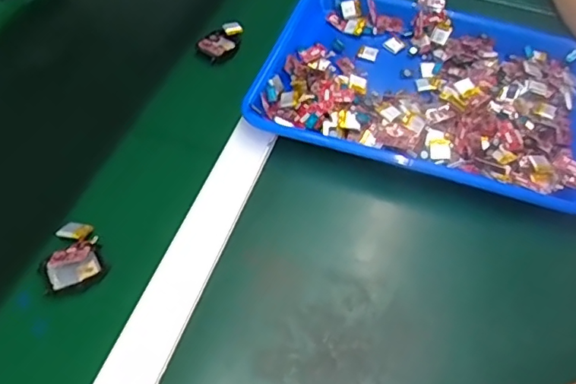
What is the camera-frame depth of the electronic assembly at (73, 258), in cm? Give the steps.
Edges: (73, 221), (73, 290)
Real size across the line of sight ≈ 5.4 cm
Size in the image = 290 - 221 = 69 px
Focal length ≈ 550 px
Depth = focal length * real size / size in the image = 550 * 5.4 / 69 = 43.0 cm
